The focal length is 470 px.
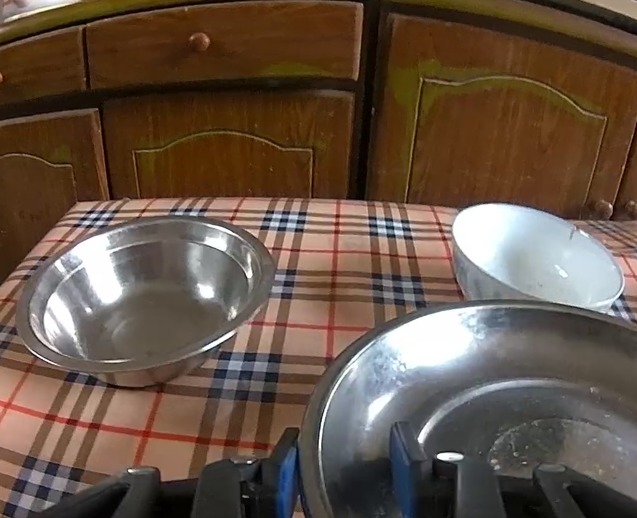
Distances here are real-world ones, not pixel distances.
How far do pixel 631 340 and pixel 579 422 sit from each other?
5.3cm

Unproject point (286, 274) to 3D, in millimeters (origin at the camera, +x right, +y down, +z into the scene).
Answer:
(-26, 12, 372)

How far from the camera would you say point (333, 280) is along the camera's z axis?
1.195 feet

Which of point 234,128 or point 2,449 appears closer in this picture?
point 2,449

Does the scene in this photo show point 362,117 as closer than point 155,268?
No

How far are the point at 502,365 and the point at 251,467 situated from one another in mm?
141

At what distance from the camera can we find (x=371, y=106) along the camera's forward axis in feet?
1.982

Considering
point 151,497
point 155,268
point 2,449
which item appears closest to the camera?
point 151,497

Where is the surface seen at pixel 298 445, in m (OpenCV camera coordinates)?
(-0.007, 0.056, 0.132)

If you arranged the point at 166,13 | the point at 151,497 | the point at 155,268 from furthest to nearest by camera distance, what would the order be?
the point at 166,13, the point at 155,268, the point at 151,497

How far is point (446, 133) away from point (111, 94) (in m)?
0.470

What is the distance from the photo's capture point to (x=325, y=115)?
0.603 metres

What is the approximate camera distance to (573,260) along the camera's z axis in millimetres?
325

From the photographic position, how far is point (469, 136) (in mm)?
586

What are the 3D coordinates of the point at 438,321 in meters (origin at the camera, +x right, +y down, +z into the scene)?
(0.052, 0.027, 0.197)

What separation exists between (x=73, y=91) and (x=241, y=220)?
1.276ft

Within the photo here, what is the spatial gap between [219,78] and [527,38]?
1.301 ft

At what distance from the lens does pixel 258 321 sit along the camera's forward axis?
1.051ft

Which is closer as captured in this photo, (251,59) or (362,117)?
(251,59)

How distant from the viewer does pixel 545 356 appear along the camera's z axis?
7.85 inches

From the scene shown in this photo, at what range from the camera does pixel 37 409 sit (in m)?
0.238

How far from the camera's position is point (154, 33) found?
531 millimetres

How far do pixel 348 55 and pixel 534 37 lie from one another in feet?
0.792
